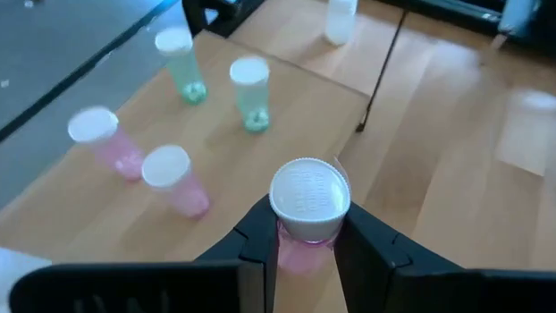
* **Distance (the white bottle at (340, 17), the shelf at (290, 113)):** 165 millimetres
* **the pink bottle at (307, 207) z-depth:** 88 millimetres
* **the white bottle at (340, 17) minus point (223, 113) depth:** 85 millimetres
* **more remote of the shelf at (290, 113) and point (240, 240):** the shelf at (290, 113)
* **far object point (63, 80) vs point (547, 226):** point (63, 80)
